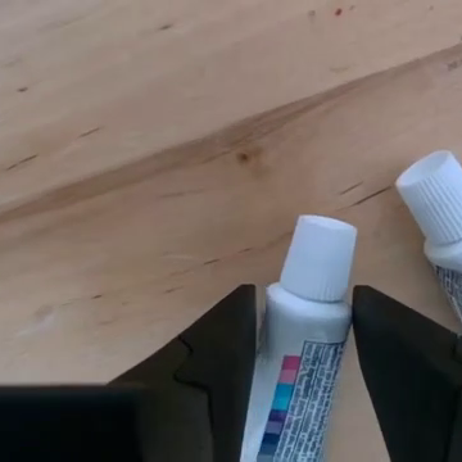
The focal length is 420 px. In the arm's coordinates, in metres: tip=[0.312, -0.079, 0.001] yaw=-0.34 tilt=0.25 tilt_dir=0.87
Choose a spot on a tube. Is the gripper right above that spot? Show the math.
Tube: pixel (297, 336)
Spot straight below the gripper: (307, 307)
Error right in the image ≈ -0.004 m
Error up in the image ≈ -0.004 m
Image right, in the arm's axes = (cos(yaw), sin(yaw)) = (cos(-0.34), sin(-0.34)) = (0.943, -0.333)
Image up, in the arm's axes = (-sin(yaw), cos(yaw)) = (0.333, 0.943)
Move = error right × image right + error up × image up = -0.004 × (0.943, -0.333) + (-0.004) × (0.333, 0.943) = (-0.005, -0.002) m
Target = tip + move = (0.312, -0.079) + (-0.005, -0.002) = (0.307, -0.081) m
Distance to move = √((-0.005)² + (-0.002)²) = 0.005 m
Lined up (within 0.02 m)? 0.005 < 0.02, so yes
